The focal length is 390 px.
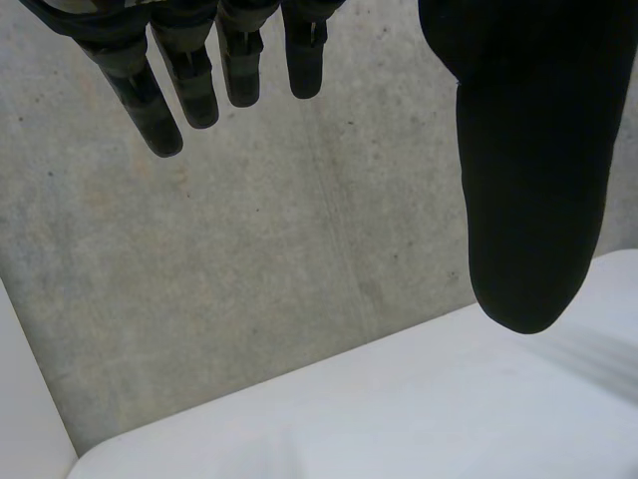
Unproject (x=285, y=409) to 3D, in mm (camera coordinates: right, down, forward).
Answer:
(-56, 272, 637)

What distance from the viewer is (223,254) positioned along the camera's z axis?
71.3 cm

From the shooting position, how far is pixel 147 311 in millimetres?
695

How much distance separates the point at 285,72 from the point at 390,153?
0.808 ft

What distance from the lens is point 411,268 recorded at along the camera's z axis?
0.800 meters

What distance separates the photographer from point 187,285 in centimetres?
70.6

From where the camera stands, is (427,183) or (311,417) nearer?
(311,417)

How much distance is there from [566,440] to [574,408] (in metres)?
0.055

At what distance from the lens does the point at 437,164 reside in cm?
78.7

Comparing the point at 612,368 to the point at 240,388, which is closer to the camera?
the point at 612,368

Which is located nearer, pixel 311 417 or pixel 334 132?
pixel 311 417

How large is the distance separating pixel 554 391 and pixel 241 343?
51.0cm

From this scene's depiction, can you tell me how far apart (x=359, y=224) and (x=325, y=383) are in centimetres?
30.2

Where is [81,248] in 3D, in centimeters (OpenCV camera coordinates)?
(-40.5, 1.0, 65.9)

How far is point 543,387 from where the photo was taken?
0.514 meters

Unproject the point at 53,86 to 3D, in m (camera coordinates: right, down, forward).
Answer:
(-0.425, -0.250, 0.619)

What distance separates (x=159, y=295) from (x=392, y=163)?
501 millimetres

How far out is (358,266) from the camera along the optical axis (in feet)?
2.540

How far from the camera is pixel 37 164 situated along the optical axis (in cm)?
62.9

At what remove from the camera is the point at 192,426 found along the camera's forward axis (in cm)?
66.1

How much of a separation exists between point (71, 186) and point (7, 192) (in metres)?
0.094
